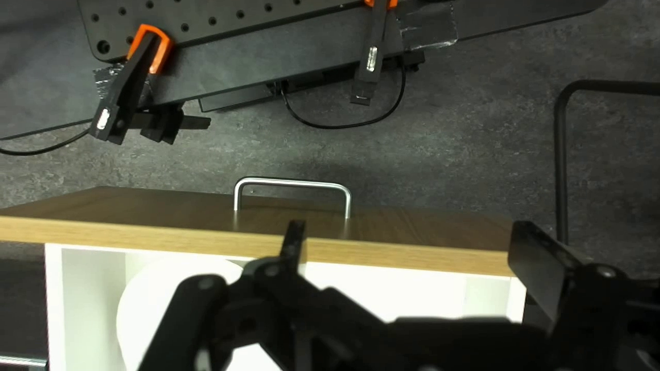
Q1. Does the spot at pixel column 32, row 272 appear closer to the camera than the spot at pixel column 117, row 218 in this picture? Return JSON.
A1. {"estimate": false}

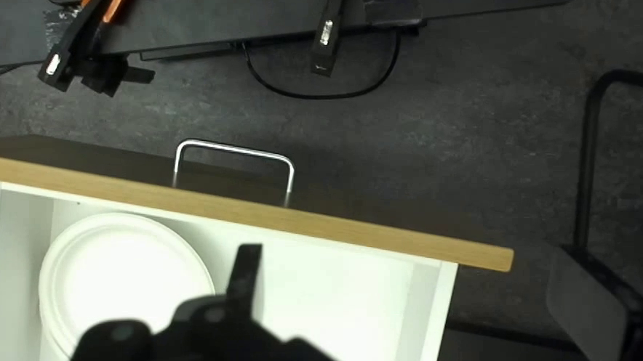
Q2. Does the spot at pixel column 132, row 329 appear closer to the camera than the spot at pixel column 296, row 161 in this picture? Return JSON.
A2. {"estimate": true}

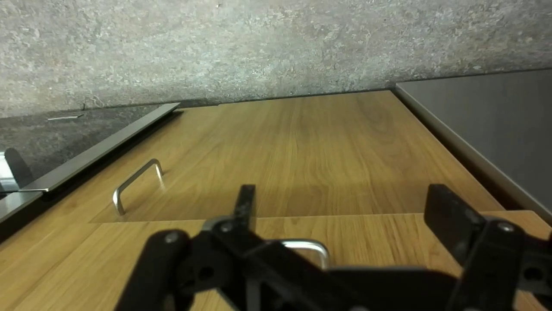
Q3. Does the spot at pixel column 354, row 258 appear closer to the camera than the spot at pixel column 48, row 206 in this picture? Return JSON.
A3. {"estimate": true}

